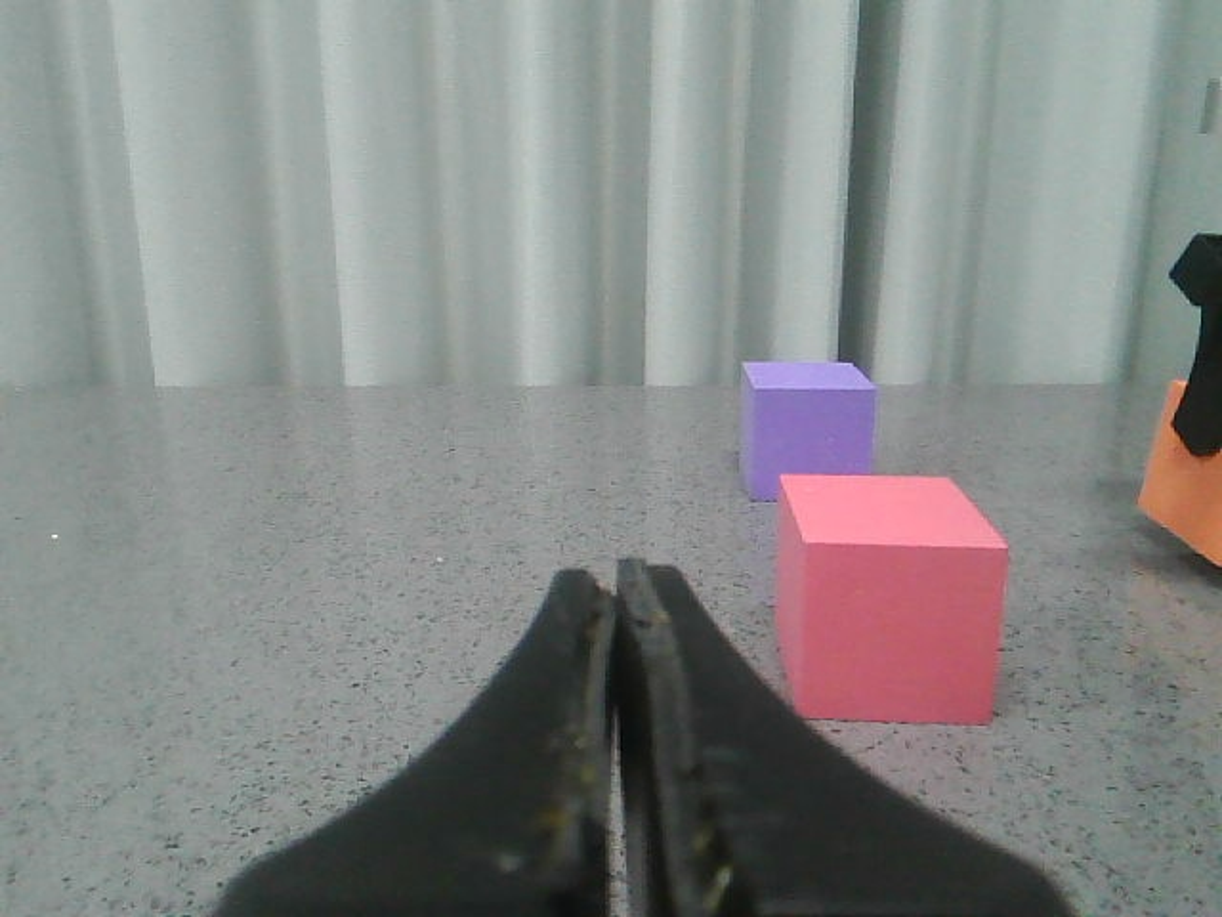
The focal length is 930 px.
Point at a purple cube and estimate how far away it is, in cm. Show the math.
Location: (808, 411)
Opposite edges: (742, 430), (874, 433)
Span in pixels = √((874 − 742)² + (433 − 430)²) = 132 px
Real span ≈ 6.5 cm
Depth = focal length × real span ÷ span in pixels = 930 × 6.5 ÷ 132 = 45.8 cm
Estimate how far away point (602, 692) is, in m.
0.097
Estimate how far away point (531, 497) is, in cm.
48.8
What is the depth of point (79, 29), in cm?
66.8
